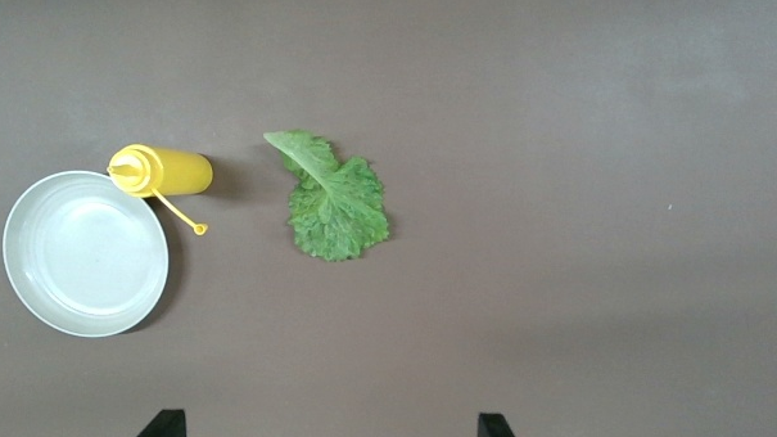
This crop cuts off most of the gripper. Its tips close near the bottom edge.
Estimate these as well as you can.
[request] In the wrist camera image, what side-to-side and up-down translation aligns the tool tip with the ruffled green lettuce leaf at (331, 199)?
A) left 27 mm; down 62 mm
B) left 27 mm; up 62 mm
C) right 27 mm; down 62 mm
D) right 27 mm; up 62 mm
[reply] B)
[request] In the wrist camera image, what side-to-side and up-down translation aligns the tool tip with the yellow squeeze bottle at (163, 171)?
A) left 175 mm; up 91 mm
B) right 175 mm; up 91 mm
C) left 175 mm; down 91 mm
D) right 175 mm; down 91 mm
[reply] A)
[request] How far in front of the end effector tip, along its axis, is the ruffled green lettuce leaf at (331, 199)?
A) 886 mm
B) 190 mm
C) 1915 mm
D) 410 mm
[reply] D)
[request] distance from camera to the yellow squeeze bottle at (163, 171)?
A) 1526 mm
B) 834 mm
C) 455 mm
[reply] C)
